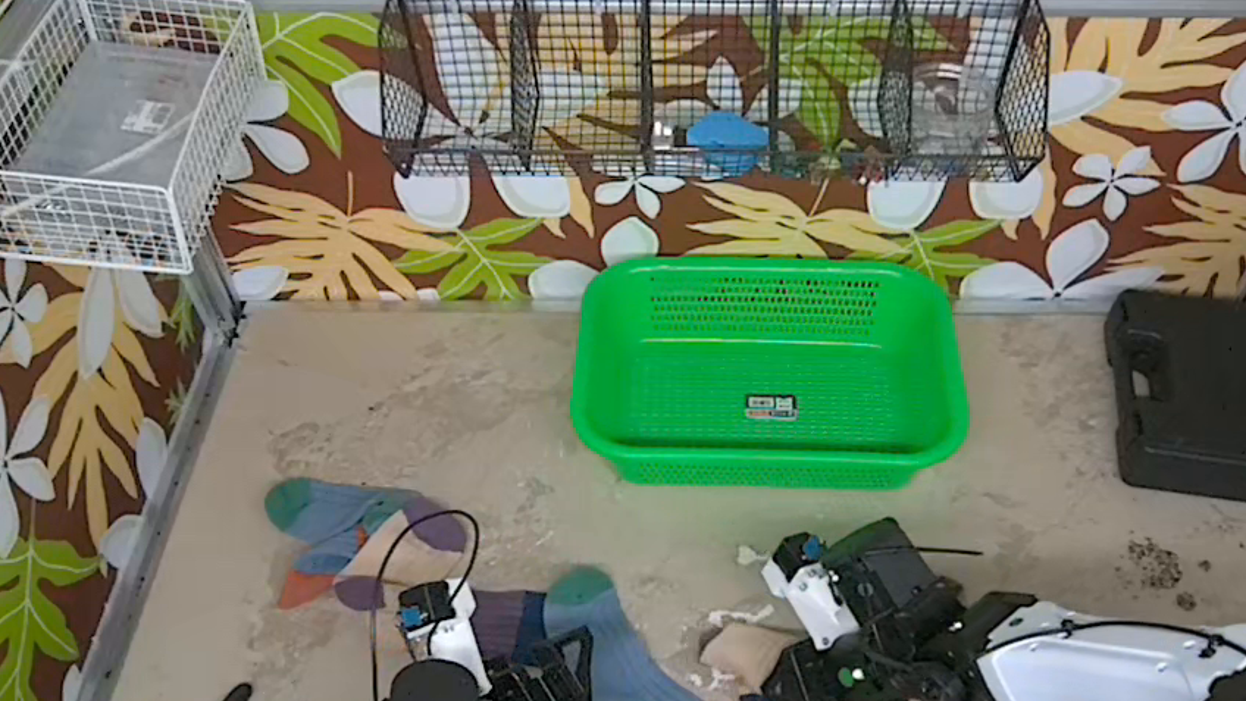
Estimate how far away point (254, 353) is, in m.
1.207
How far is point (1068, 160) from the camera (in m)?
1.112
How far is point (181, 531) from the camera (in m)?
1.059
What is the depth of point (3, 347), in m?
0.868
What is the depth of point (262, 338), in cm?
123.8
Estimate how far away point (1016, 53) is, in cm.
97.4
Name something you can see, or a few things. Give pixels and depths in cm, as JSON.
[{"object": "black wire shelf basket", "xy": [660, 56], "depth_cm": 99.0}, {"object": "white wire basket", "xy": [93, 128], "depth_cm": 86.2}, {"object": "green plastic basket", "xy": [714, 372], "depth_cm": 116.7}, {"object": "black plastic tool case", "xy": [1218, 396], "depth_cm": 109.6}]
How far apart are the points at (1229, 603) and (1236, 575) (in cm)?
5.5
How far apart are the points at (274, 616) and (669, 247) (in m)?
0.564
